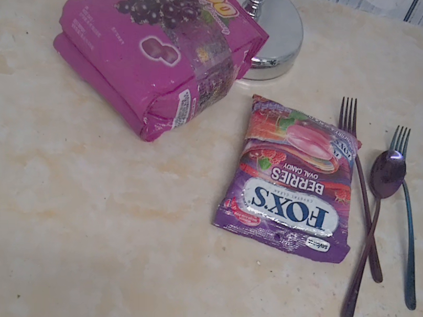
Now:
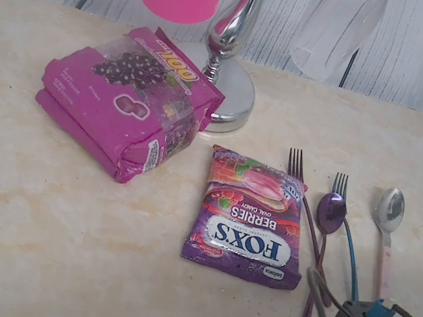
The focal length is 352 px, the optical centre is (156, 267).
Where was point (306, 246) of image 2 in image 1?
[357, 213]
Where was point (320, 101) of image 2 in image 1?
[381, 39]
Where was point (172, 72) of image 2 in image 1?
[207, 7]
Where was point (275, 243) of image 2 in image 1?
[322, 210]
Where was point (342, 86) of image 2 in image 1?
[407, 20]
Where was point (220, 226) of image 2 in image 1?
[259, 190]
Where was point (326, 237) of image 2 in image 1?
[380, 202]
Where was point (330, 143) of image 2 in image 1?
[390, 91]
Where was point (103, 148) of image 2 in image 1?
[127, 101]
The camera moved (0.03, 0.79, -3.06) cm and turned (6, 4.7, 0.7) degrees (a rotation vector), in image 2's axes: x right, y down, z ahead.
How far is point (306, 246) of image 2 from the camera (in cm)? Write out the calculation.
In image 1: (357, 213)
Lens distortion: small
Corrected for the turn = (357, 213) rotated by (-6, -4.7, -0.7) degrees = (318, 250)
Parallax in x = 318 − 306 = 12 px
Pixels from centre = 318 − 156 = 162 px
Depth = (focal length × move right − pixels from centre × move ahead) ÷ parallax = (352 × 0.03 − 162 × (-3.06)) ÷ 12 = (10.56 − (-495.72)) ÷ 12 = 506.28 ÷ 12 = 42.2 cm
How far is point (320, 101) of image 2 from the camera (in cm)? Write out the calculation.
In image 1: (381, 39)
Lens distortion: small, but non-square pixels can throw off triangulation
Depth ≈ 56.4 cm
